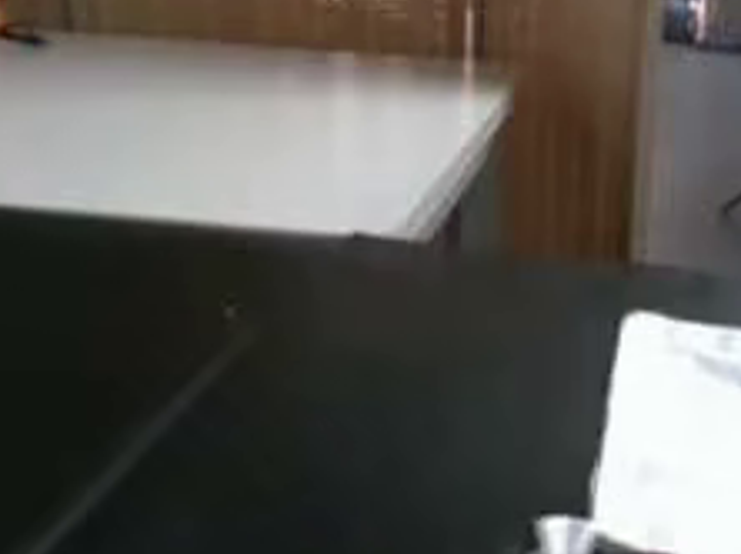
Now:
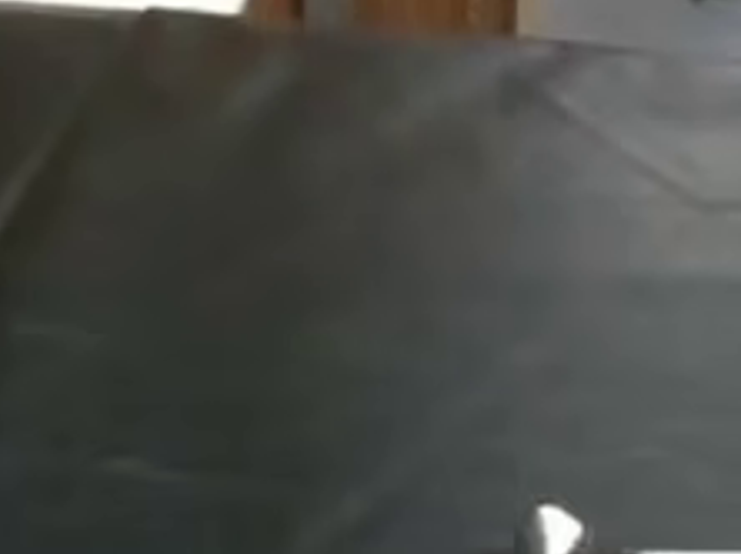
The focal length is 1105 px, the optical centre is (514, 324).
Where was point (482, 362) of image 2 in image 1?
[546, 407]
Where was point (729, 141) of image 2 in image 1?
[736, 315]
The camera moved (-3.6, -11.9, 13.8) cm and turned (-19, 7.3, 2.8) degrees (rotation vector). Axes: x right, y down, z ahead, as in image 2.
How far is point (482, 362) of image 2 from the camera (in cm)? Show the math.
Match in image 1: (546, 407)
Lens distortion: small
Corrected for the turn = (546, 407) rotated by (19, -7.3, -2.8) degrees = (397, 35)
Disparity in y = 35 - 362 = -327 px
Pixels from centre = 35 - 324 = -289 px
Depth = (focal length · move down - pixels from centre · move ahead) / disparity = (1105 · (-11.9) - (-289) · 13.8) / (-327) = (-13149.5 - (-3988.2)) / (-327) = -9161.3 / (-327) = 28.0 cm
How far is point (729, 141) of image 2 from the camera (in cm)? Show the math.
Match in image 1: (736, 315)
Lens distortion: small
Corrected for the turn = (736, 315) rotated by (19, -7.3, -2.8) degrees = (590, -71)
Disparity in y = -71 - 141 = -212 px
Pixels from centre = -71 - 324 = -395 px
Depth = (focal length · move down - pixels from centre · move ahead) / disparity = (1105 · (-11.9) - (-395) · 13.8) / (-212) = (-13149.5 - (-5451)) / (-212) = -7698.5 / (-212) = 36.3 cm
